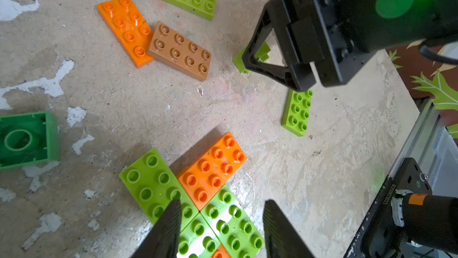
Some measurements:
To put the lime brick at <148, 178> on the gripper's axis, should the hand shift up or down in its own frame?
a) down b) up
a
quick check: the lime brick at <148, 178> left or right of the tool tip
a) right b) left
b
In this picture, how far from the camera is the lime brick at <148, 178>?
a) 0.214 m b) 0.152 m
b
